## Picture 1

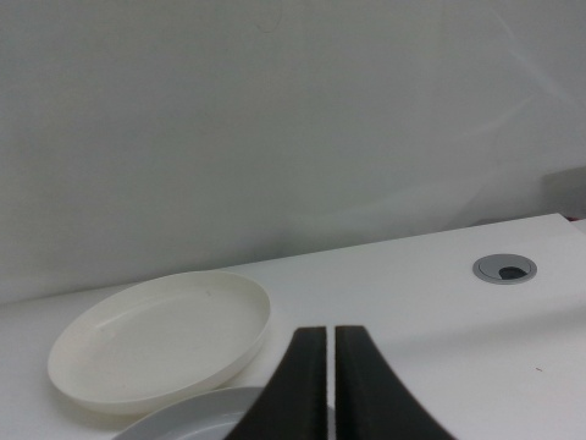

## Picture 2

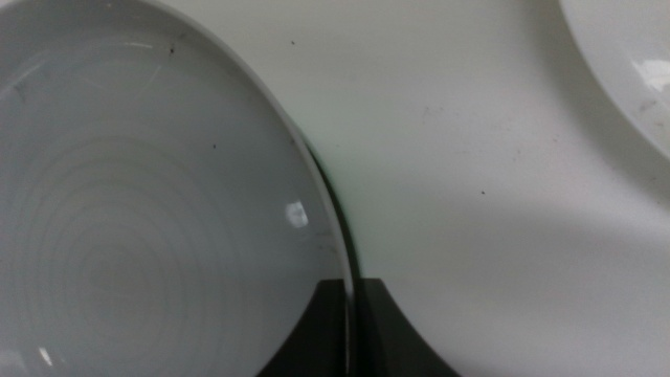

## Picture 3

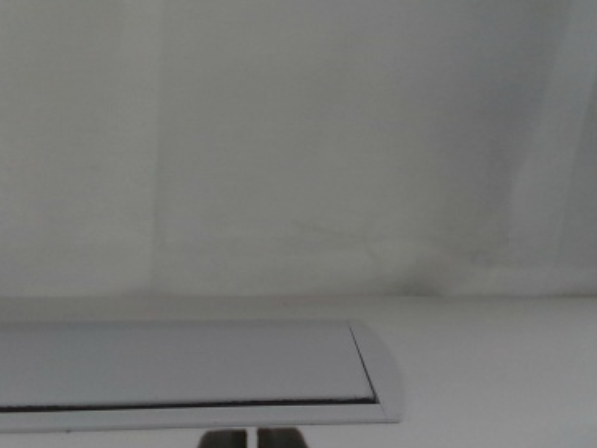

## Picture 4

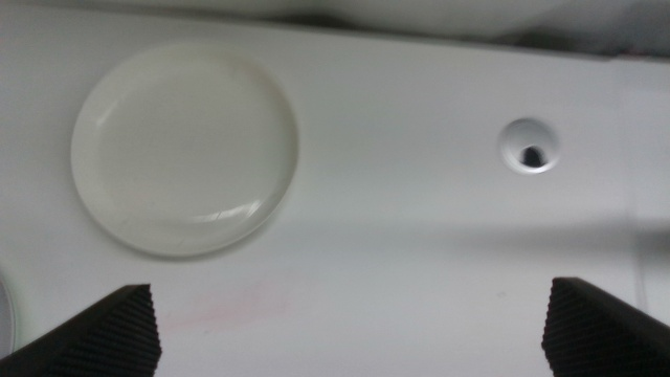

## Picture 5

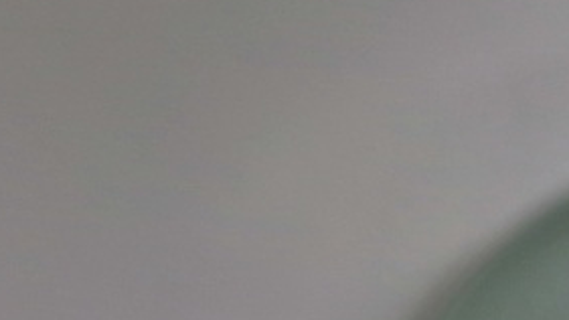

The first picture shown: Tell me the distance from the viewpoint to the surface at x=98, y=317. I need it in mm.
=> 522
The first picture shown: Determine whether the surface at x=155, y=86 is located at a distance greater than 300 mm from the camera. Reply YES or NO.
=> YES.
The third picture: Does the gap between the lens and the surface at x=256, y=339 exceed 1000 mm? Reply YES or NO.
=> NO.
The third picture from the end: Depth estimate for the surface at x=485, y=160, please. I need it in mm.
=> 575
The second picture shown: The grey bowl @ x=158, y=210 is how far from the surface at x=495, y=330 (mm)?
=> 124
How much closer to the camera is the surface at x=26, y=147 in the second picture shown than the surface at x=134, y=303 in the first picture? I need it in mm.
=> 345
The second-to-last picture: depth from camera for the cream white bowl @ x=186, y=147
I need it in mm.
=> 417
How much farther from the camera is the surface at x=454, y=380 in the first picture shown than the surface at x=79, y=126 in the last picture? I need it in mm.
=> 133
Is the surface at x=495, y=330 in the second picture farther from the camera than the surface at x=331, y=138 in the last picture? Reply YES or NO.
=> NO.
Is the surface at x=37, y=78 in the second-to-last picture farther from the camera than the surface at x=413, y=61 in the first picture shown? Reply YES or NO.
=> NO.
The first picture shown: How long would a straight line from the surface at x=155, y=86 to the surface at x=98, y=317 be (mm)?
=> 226
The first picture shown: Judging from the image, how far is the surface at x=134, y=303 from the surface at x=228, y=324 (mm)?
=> 113
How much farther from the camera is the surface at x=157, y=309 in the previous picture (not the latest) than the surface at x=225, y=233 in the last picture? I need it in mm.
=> 133
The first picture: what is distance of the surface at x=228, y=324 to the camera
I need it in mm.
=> 490
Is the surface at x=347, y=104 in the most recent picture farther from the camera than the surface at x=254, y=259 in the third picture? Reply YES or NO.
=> NO.
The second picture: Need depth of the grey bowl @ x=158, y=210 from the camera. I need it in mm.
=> 178
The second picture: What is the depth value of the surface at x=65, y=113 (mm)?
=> 199
